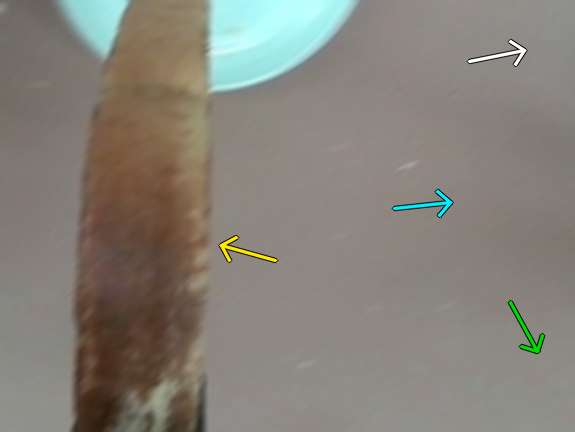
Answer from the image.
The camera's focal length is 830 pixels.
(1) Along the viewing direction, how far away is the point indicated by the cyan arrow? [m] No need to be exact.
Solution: approx. 0.66 m
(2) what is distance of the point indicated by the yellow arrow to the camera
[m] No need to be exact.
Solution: approx. 0.63 m
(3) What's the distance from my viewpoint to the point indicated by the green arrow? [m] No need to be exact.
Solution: approx. 0.76 m
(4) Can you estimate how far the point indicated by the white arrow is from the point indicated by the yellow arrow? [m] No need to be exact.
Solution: approx. 0.26 m
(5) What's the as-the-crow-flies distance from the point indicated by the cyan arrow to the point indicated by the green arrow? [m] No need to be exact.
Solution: approx. 0.19 m
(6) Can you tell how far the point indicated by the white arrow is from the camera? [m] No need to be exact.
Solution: approx. 0.60 m
